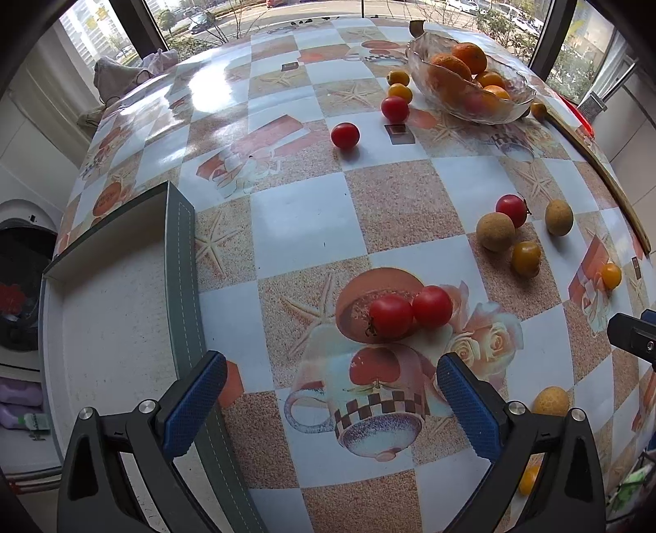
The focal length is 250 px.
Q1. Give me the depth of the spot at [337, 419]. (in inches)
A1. Looks like 4.7 inches.

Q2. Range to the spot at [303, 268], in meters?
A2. Roughly 0.144 meters from the viewpoint.

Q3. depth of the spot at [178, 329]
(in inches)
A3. 4.3 inches.

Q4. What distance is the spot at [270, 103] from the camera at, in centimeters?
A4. Maybe 19.3 centimeters.

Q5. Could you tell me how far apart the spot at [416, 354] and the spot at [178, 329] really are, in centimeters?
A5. I get 12.5 centimeters.

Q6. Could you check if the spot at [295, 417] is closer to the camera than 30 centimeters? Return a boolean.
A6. True

